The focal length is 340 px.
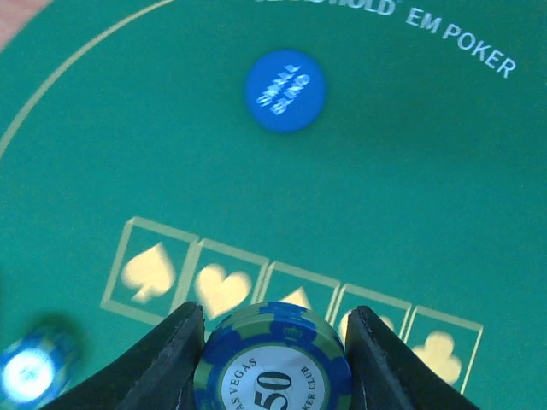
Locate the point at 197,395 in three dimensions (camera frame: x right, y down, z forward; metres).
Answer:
(-0.018, 0.045, 0.078)

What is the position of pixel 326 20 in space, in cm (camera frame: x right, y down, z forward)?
(3.2, -11.2, 20.2)

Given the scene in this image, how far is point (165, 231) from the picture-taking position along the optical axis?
8.02 inches

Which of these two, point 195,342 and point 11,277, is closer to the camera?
point 195,342

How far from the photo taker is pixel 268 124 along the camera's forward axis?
20.1 centimetres

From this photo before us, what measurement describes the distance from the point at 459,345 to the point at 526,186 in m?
0.104

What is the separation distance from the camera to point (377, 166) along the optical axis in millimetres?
202

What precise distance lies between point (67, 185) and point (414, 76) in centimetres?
22.2

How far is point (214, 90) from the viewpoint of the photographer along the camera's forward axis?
203mm

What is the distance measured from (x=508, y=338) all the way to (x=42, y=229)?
0.961 ft

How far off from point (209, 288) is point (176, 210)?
5.1 cm

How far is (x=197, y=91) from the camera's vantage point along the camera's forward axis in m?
0.204

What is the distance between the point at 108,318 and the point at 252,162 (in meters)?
0.130

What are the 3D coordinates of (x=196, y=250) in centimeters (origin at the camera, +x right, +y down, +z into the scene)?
(-4.7, 2.8, 20.3)

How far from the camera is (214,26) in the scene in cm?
20.3

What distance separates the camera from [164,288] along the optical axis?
20.4cm

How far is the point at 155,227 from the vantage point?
0.669 feet

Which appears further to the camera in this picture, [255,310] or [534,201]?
[534,201]

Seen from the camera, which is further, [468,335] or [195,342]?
[468,335]

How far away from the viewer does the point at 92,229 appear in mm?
204

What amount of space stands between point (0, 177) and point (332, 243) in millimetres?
209
